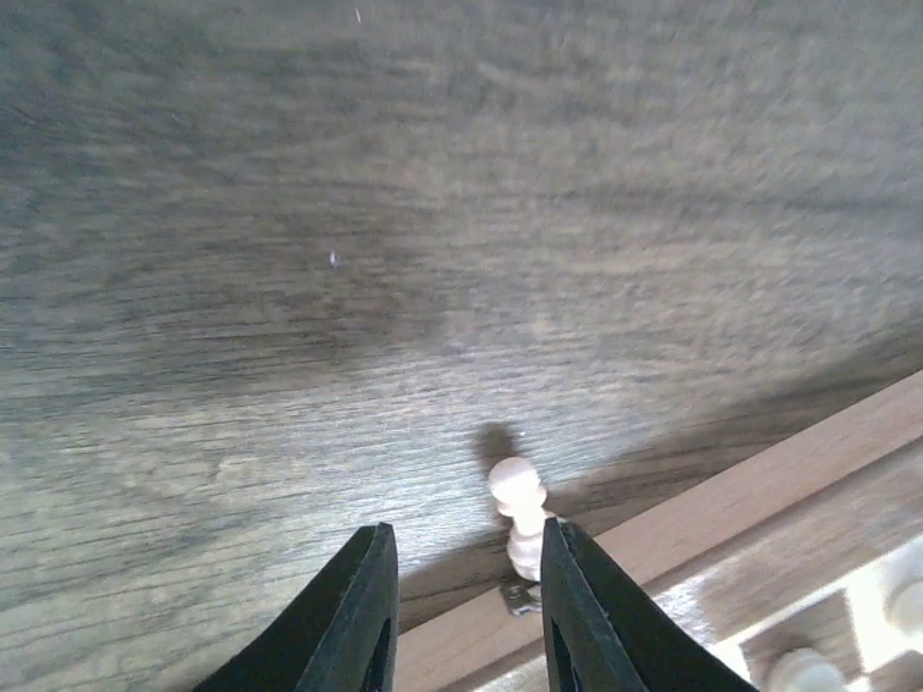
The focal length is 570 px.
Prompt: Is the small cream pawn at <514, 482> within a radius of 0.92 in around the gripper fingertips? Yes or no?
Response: No

